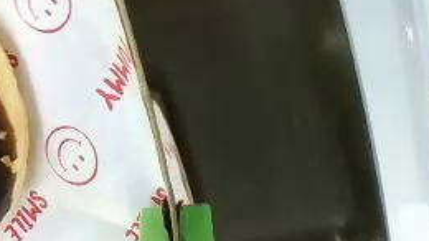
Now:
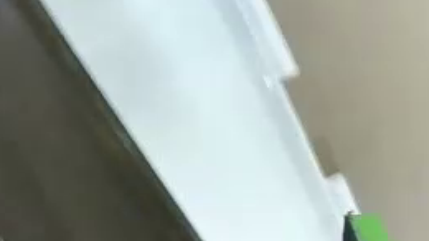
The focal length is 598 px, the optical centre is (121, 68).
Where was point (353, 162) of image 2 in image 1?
out of view
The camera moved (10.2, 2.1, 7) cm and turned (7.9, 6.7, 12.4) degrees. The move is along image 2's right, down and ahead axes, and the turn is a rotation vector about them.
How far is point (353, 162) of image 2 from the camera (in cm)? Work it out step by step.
Same point in image 1: out of view, so can't triangulate
Estimated depth ≈ 47.6 cm
